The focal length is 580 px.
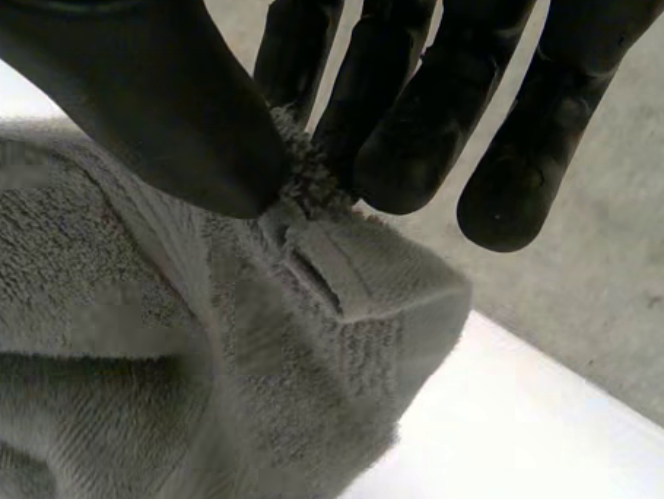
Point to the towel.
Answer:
[313, 221]

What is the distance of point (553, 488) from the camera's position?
42.1 cm

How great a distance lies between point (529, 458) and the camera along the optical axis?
436 mm

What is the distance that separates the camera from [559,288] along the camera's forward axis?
60.7 cm

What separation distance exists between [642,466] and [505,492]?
0.601ft

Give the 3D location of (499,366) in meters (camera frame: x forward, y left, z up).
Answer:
(0.542, -0.158, -0.111)

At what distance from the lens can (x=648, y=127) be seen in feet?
1.81

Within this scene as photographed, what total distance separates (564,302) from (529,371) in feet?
0.31

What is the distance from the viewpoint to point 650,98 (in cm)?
54.8

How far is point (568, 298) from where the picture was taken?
1.982 feet

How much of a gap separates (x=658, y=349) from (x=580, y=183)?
0.601 feet

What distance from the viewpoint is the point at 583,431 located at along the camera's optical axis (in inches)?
19.86

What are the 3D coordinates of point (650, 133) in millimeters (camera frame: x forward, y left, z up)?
(552, -304, 111)

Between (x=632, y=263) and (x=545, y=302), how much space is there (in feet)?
0.31

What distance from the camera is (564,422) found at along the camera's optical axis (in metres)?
0.51
